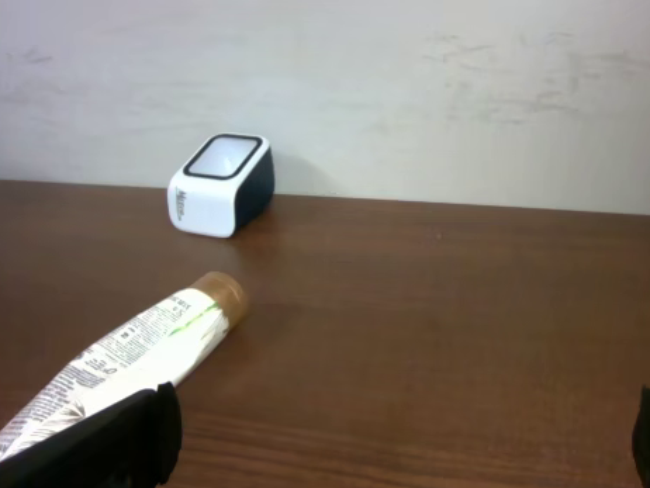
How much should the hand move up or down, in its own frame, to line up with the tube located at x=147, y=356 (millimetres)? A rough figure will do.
117 down
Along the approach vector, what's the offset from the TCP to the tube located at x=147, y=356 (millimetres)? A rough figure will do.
172
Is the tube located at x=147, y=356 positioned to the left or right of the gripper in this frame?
left
